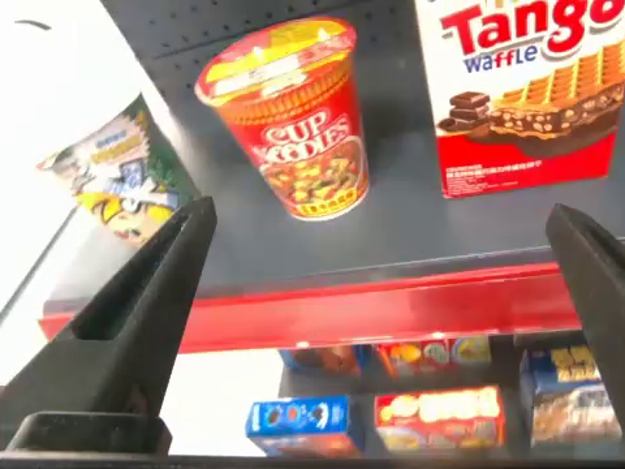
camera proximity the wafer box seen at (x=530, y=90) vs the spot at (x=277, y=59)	The wafer box seen at (x=530, y=90)
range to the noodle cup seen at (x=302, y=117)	9 in
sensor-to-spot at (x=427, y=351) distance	24 in
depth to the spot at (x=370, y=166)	13 in
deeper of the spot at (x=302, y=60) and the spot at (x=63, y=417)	The spot at (x=302, y=60)
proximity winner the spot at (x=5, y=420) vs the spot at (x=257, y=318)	The spot at (x=5, y=420)
